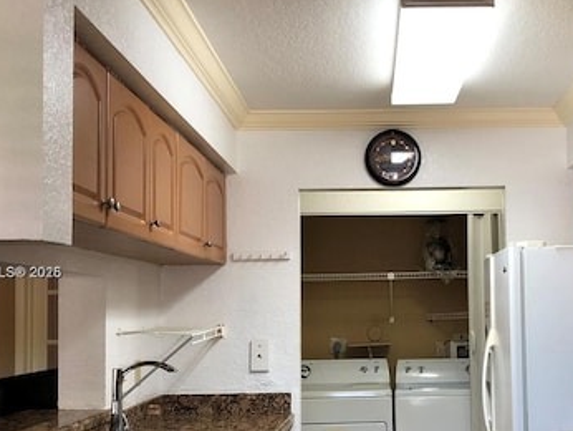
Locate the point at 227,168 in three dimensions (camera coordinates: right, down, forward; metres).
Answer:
(-0.26, -0.22, 3.18)

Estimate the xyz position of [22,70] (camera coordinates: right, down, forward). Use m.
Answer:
(-0.52, -0.28, 1.43)

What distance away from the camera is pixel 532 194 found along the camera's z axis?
3080 millimetres

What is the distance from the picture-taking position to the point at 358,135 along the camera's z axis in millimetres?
3214

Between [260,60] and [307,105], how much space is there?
54 centimetres

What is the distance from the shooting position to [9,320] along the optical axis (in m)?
3.68

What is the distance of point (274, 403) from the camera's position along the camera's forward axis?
3.08 m

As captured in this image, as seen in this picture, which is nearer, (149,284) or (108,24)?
(108,24)

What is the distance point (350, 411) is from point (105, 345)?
1836mm

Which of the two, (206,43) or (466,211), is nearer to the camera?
(206,43)

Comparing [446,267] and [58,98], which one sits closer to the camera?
[58,98]

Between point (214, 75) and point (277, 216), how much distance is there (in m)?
0.81

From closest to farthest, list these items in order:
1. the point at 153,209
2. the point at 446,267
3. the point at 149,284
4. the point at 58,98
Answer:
the point at 58,98 → the point at 153,209 → the point at 149,284 → the point at 446,267

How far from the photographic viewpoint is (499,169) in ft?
10.2

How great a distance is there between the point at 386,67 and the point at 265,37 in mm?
506

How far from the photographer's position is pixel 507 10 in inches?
83.1

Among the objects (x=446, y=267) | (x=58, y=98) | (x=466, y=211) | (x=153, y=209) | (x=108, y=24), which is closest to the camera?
(x=58, y=98)

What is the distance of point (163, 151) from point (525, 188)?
1.73 m

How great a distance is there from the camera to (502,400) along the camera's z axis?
2556 mm

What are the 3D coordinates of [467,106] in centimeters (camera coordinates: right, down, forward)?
(86, -51, 306)

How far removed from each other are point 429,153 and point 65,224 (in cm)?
205

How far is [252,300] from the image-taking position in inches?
125

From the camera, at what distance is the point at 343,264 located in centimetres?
486
